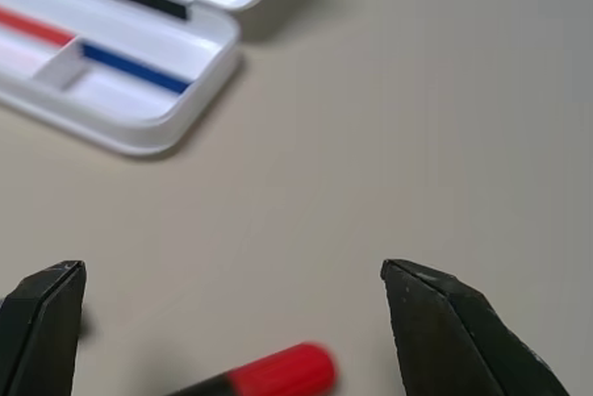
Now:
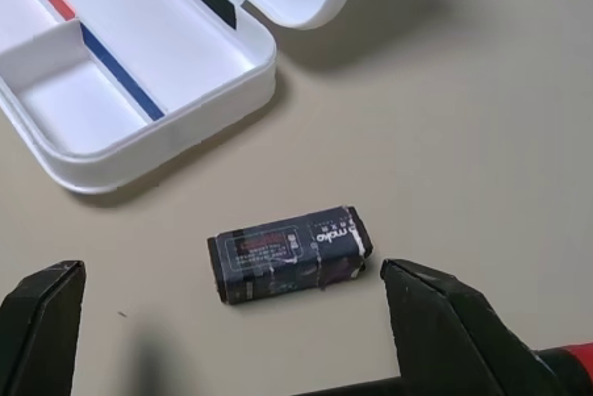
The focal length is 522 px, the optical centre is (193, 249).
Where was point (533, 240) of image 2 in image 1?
[218, 283]
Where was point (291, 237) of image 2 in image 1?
hidden
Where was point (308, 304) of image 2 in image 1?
hidden
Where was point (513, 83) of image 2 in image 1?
[203, 155]
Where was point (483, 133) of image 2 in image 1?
[180, 199]
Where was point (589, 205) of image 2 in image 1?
[260, 248]
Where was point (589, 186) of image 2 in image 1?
[260, 232]
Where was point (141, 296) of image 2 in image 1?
out of view
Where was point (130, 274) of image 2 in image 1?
out of view
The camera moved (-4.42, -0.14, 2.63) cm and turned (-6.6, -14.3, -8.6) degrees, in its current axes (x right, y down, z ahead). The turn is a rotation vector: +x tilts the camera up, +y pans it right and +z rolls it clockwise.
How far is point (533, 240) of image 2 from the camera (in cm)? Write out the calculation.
Match in image 1: (218, 283)
Lens distortion: small
With the camera's turn undone = (218, 283) rotated by (6.6, 14.3, 8.6) degrees = (351, 236)
Parallax in x = 351 - 533 = -182 px
Pixels from centre = 351 - 193 = 158 px
Depth = (focal length * move right - pixels from centre * move ahead) / parallax = (522 * (-4.42) - 158 * 2.63) / (-182) = (-2307.24 - 415.54) / (-182) = -2722.78 / (-182) = 15.0 cm
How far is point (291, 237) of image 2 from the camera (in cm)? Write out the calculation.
Match in image 1: hidden, so can't triangulate
Depth ~ 13.9 cm
